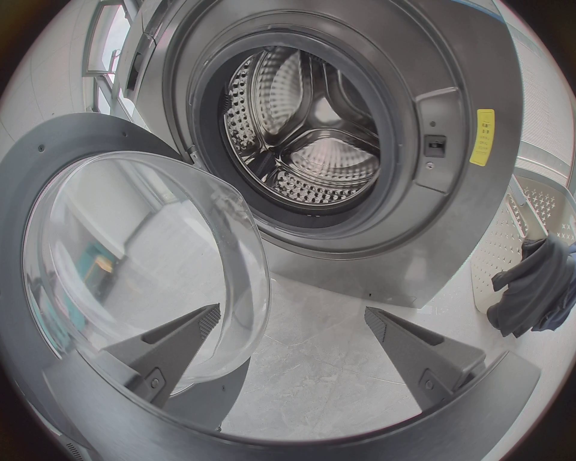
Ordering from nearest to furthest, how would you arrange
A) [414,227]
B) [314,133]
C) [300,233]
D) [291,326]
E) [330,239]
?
1. [414,227]
2. [330,239]
3. [300,233]
4. [314,133]
5. [291,326]

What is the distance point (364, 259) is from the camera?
0.282 metres

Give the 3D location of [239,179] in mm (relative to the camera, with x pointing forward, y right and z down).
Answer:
(330, -110, -113)

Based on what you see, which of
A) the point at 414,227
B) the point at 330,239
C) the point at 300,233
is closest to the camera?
the point at 414,227

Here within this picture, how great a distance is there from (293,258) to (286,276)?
0.205 meters

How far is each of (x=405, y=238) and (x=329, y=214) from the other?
0.478ft

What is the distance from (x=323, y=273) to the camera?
41.2 centimetres

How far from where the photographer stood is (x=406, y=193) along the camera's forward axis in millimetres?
153

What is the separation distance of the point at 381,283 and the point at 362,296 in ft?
0.445

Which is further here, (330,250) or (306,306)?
(306,306)

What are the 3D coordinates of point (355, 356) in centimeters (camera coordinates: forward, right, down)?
(34.7, 18.9, 35.7)

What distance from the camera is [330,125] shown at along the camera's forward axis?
1.204 feet

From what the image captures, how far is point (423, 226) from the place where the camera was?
6.61 inches

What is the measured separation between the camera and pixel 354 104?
29.6cm

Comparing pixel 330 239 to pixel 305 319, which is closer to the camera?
pixel 330 239

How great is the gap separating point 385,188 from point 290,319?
0.504 m

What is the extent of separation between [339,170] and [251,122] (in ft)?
1.102

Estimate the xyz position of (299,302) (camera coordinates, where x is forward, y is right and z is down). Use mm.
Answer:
(531, 38, 262)

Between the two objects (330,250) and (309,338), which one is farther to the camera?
(309,338)

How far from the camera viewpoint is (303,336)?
44.4 cm

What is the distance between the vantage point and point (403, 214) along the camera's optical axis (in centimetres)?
17.5

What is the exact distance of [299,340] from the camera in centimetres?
43.9

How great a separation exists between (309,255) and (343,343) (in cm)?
29.8
